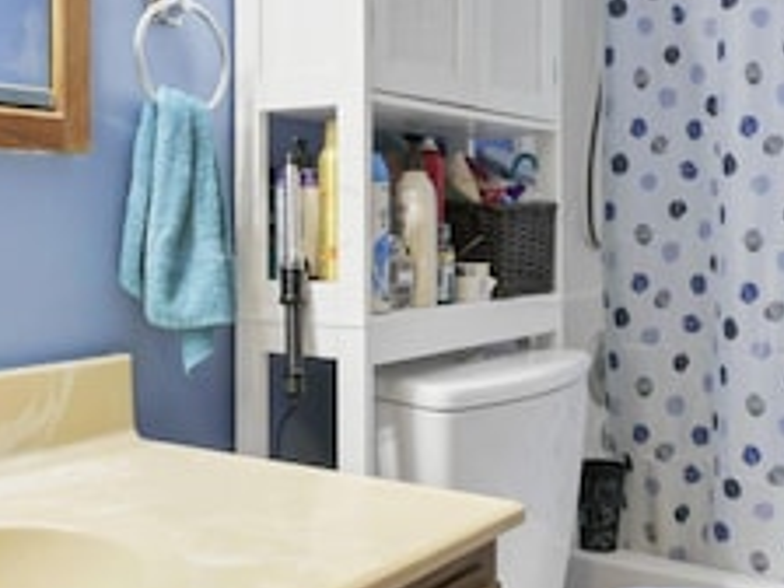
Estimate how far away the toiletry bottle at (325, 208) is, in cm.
140.1
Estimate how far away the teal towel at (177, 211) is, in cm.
130.0
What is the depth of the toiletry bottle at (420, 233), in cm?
152.1
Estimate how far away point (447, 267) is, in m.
1.611
